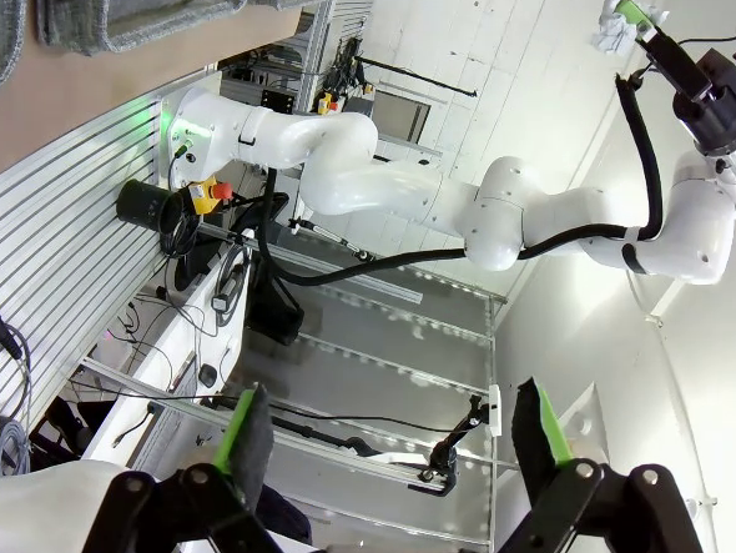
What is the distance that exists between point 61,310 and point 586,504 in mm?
785

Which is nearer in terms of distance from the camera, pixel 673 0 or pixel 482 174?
pixel 673 0

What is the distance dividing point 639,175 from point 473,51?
156.3cm

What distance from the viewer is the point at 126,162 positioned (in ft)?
2.320

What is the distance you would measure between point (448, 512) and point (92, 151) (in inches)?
108.34

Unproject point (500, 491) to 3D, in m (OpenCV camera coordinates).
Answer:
(0.869, 1.401, 2.642)

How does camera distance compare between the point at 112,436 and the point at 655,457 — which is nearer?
the point at 112,436

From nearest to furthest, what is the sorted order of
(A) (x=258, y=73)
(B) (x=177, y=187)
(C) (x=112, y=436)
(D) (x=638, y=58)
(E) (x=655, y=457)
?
(C) (x=112, y=436) → (B) (x=177, y=187) → (E) (x=655, y=457) → (A) (x=258, y=73) → (D) (x=638, y=58)

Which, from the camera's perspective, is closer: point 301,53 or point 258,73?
point 301,53

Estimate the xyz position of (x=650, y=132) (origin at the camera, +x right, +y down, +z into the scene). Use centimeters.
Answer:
(181.7, -92.4, 241.1)

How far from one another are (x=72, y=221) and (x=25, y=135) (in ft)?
1.144

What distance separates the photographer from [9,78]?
0.253m

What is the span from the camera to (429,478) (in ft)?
2.477

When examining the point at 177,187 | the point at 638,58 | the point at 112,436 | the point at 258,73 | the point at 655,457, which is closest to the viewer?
the point at 112,436

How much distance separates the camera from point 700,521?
1173mm

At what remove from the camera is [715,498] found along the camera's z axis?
1.162 m

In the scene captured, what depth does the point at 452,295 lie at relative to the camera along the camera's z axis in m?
4.210

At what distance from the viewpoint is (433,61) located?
323.7cm

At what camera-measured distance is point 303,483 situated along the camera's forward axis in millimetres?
2504

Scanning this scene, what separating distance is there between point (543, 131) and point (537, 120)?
0.104 m

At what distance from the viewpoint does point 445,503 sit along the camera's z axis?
8.551 feet

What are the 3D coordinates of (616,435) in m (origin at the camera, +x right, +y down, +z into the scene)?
(1.260, 0.800, 1.952)

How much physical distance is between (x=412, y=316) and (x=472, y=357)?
24.58 inches
